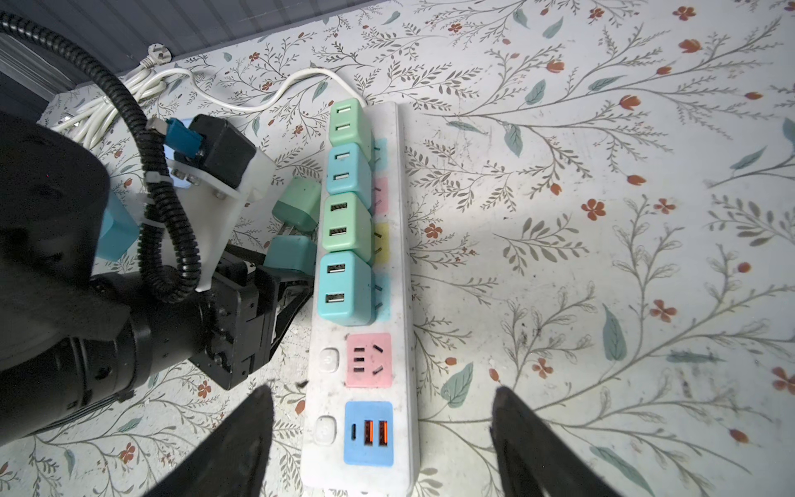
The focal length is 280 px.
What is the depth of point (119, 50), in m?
0.534
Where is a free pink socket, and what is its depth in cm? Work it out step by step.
Position in the image: (368, 347)
Endpoints: (347, 360), (391, 360)
Apparent span = 391 - 347 = 44 px
True span ≈ 3.3 cm
Depth = focal length * true span / apparent span = 280 * 3.3 / 44 = 21.0 cm
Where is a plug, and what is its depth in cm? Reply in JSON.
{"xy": [343, 271], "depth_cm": 17.9}
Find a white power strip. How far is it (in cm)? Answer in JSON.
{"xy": [327, 471], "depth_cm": 18.3}
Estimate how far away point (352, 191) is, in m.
0.203
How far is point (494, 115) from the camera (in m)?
0.279
